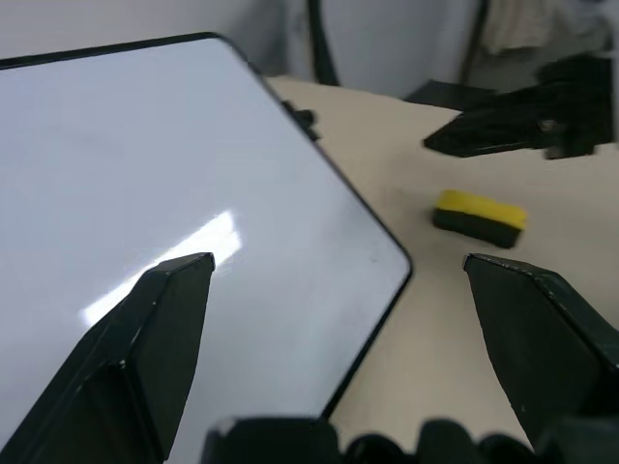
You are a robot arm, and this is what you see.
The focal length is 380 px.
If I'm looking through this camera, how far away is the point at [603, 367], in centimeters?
5.9 cm.
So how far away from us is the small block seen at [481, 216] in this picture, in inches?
12.2 in.
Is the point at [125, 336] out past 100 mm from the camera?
No.
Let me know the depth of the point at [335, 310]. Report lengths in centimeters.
19.3 cm.
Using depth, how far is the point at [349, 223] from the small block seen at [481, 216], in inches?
5.5 in.
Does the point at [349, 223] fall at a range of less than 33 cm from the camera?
Yes.
